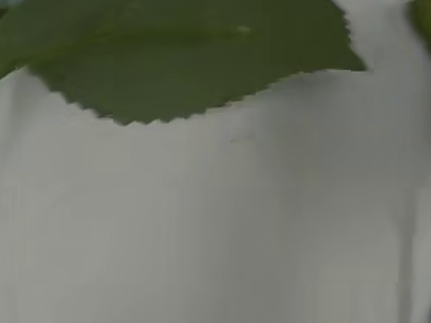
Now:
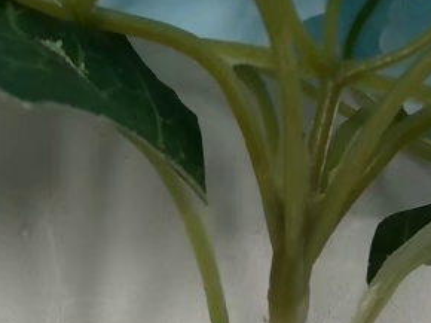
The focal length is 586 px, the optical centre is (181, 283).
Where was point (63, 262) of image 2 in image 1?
out of view
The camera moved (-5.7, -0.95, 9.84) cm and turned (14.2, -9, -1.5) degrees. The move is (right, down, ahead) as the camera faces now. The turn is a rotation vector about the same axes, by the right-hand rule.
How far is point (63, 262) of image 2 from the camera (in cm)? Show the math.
In image 1: out of view, so can't triangulate
Estimated depth ~ 9.9 cm
